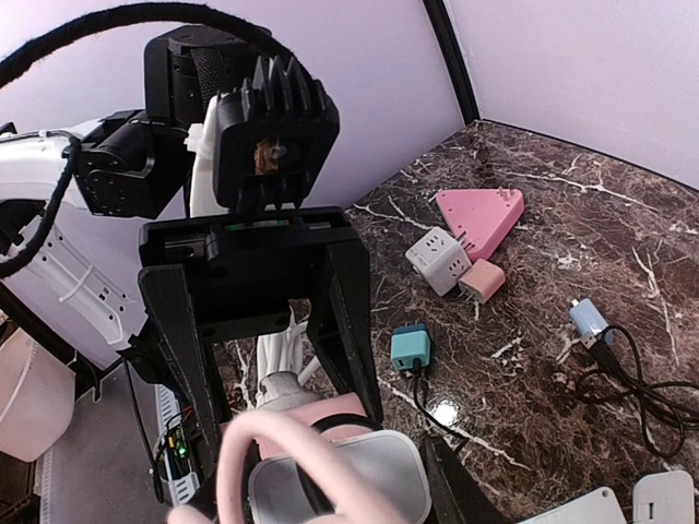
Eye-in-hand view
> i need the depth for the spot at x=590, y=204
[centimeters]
44.9
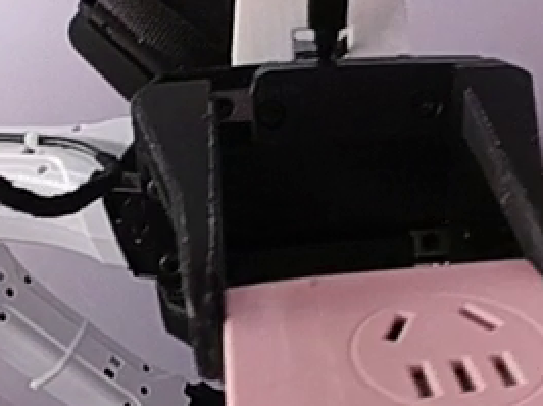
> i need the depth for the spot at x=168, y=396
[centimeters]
49.9
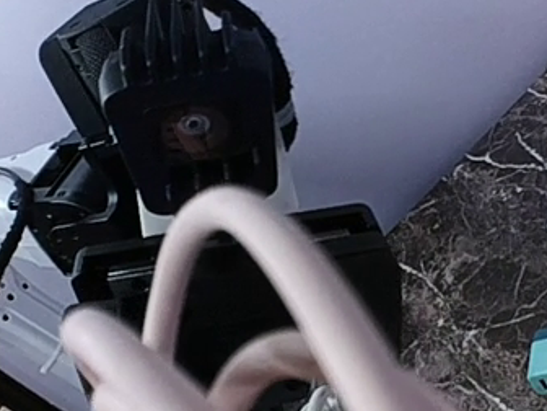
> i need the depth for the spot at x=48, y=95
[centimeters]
58.7
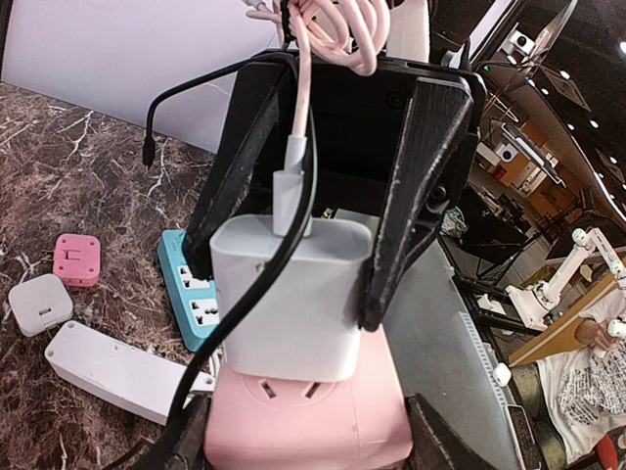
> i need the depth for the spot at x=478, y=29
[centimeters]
58.5
